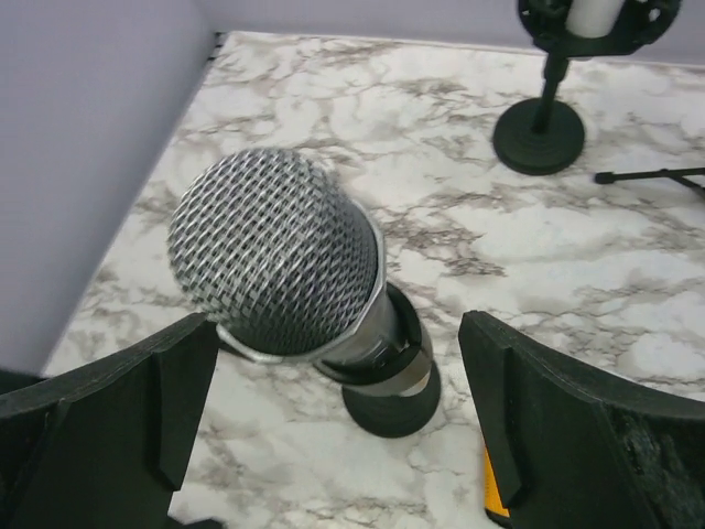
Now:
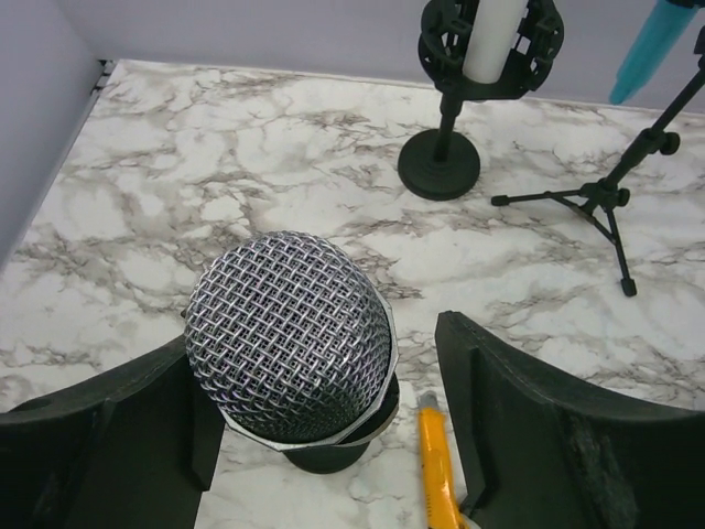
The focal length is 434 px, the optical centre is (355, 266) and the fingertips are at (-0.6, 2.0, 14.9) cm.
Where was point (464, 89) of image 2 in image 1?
[566, 45]
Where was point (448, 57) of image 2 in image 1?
[548, 7]
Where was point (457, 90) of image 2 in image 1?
[557, 46]
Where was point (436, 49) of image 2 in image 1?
[536, 0]
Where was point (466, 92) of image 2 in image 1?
[568, 47]
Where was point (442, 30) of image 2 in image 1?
out of view
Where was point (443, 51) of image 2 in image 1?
[542, 1]
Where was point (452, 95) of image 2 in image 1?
[552, 52]
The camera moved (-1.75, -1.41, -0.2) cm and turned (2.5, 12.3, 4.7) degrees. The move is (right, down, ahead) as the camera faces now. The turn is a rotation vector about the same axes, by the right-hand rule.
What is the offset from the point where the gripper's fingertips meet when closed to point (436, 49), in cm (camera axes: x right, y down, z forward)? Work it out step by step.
Match in image 1: (536, 0)
Lens distortion: small
Corrected for the turn = (536, 0) rotated by (-2.5, -12.3, -4.7) degrees = (412, 30)
Parallax in x = 412 - 436 = -24 px
Pixels from centre = 412 - 355 = 57 px
Depth = (focal length × move right - pixels from centre × move ahead) / parallax = (434 × (-1.75) - 57 × (-0.2)) / (-24) = (-759.5 - (-11.4)) / (-24) = -748.1 / (-24) = 31.2 cm
Right of the camera ≈ 5.9 cm
Down from the camera ≈ -15.8 cm
Offset = (right, down, depth) - fingertips = (5.9, -15.8, 31.2) - (-0.6, 2.0, 14.9) = (6.5, -17.8, 16.3) cm
Between the fingers? no
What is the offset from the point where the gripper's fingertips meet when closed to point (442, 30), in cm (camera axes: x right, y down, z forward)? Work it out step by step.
Match in image 1: out of view, so can't triangulate
Depth by eye ≈ 31.9 cm
Right of the camera ≈ 6.5 cm
Down from the camera ≈ -17.6 cm
Offset = (right, down, depth) - fingertips = (6.5, -17.6, 31.9) - (-0.6, 2.0, 14.9) = (7.1, -19.6, 17.0) cm
Between the fingers? no
